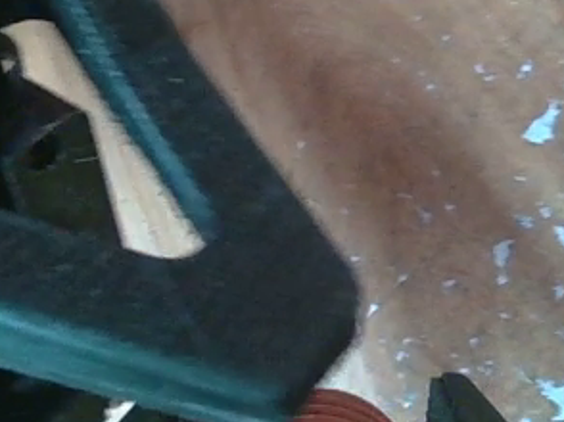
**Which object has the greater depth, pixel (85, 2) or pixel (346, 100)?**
pixel (346, 100)

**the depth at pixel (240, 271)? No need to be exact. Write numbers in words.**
three inches

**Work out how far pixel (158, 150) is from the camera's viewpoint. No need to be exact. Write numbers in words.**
three inches

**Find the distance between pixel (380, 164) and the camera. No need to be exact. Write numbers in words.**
twelve inches

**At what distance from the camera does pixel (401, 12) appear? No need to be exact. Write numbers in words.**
twelve inches

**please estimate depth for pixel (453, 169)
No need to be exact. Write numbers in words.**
eleven inches

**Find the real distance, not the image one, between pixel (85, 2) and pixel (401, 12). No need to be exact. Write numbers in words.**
ten inches

